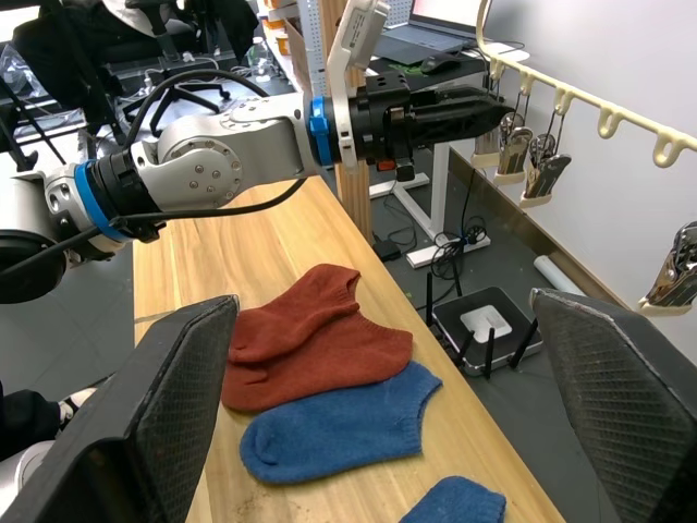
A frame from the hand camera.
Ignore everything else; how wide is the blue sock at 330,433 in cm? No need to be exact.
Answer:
Roughly 7 centimeters.
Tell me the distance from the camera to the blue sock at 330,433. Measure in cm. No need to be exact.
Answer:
Roughly 36 centimeters.
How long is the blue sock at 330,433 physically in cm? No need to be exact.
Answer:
Roughly 16 centimeters.
